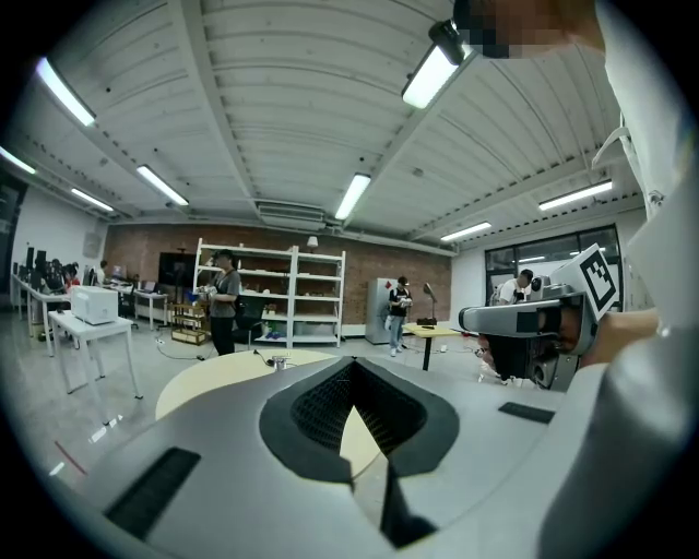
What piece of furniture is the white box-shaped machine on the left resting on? A white table.
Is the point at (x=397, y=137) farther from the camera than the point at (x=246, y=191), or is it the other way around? the point at (x=246, y=191)
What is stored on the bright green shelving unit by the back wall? The shelving unit is white, not green.
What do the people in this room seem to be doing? Several people seem to be standing around a workshop or lab handling devices, perhaps hand-held grippers.
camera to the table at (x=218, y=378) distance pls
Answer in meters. 0.57 m
